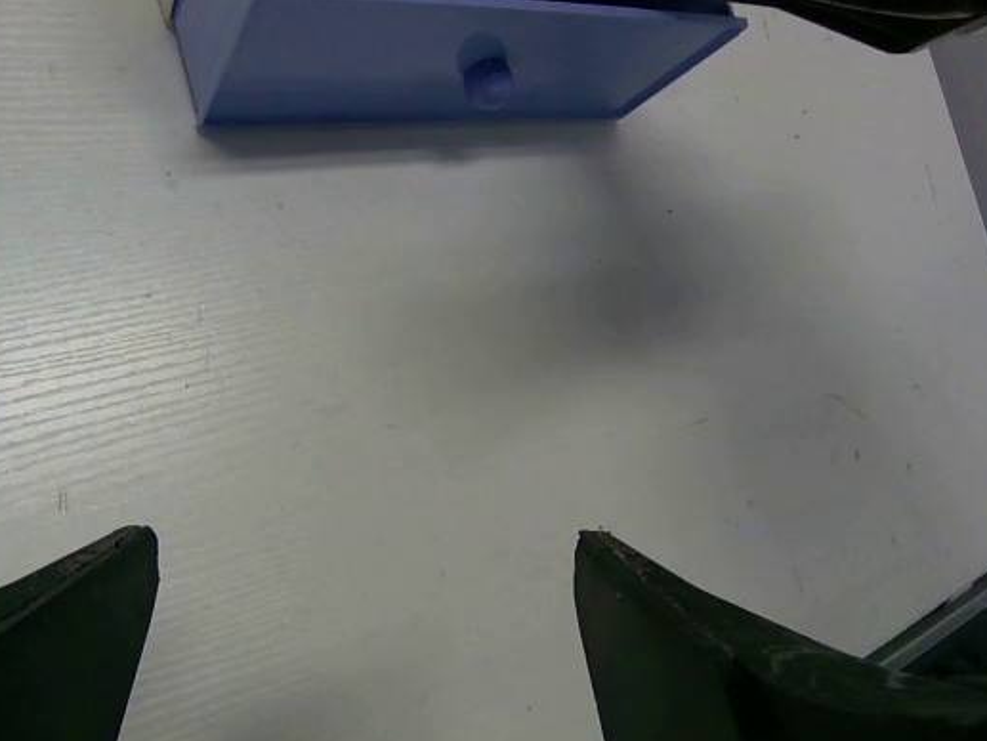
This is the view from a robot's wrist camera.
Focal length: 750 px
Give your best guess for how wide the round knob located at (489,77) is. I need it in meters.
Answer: Maybe 0.018 meters.
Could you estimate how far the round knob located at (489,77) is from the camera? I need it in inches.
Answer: 11.4 inches from the camera.
